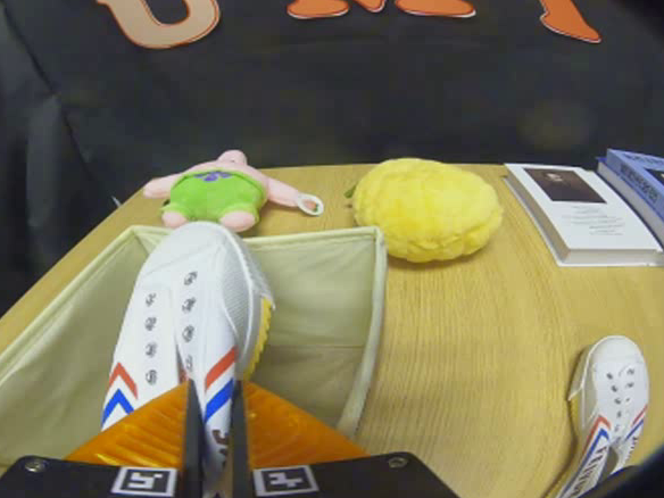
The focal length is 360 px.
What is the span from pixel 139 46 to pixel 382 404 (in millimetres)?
715

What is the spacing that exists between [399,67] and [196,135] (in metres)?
0.44

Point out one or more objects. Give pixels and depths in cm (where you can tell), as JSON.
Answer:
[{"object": "fuzzy yellow plush", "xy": [425, 208], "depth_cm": 32.6}, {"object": "open beige storage box", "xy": [49, 370]}, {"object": "table", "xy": [481, 370]}, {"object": "white canvas shoe", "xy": [190, 325]}]

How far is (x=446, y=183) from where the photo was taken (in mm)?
340

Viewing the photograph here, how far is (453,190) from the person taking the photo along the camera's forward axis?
34.0 centimetres

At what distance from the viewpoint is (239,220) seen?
392 mm

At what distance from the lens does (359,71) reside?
562 mm

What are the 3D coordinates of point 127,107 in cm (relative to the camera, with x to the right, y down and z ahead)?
(-40.2, -32.3, 62.5)

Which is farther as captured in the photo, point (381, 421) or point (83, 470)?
point (381, 421)

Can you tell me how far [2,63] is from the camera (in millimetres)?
452

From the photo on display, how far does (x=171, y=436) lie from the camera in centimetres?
8.6

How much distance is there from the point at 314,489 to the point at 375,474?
17mm

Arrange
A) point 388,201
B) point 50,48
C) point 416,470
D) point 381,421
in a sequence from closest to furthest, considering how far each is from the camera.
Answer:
point 416,470
point 381,421
point 388,201
point 50,48

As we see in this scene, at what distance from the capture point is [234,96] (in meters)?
0.61

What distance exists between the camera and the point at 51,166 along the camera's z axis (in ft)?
2.05

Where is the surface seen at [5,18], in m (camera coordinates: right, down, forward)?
(-0.637, -0.609, 0.410)

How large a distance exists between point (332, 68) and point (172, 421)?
60.5 centimetres

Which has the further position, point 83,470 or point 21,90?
point 21,90
